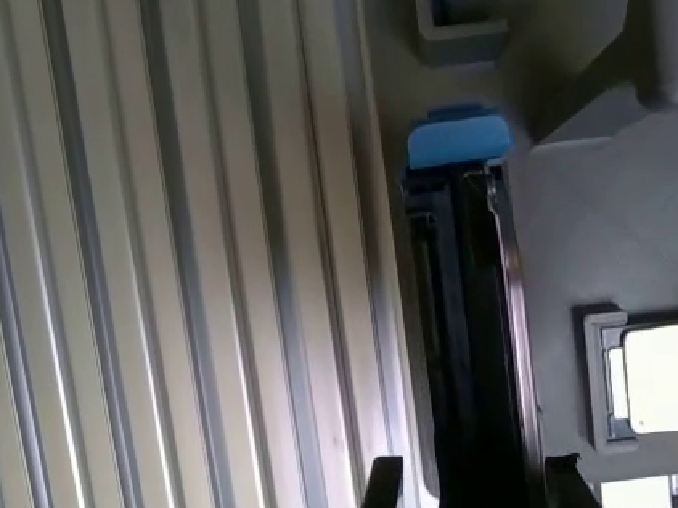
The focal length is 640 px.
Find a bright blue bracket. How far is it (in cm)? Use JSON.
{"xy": [457, 132], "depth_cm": 10.5}
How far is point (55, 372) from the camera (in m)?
0.274
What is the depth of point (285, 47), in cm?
26.2
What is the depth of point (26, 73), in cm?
26.1
